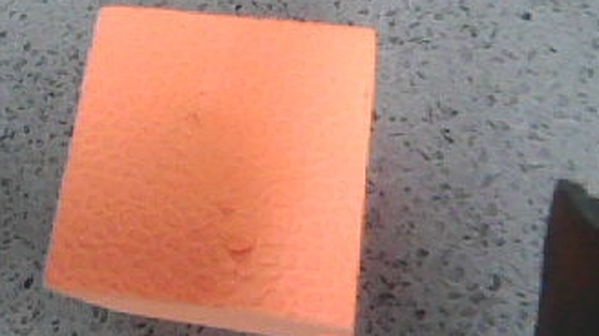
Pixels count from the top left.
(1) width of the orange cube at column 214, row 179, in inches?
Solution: 2.3 in
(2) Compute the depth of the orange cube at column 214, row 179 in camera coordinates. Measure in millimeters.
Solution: 174 mm
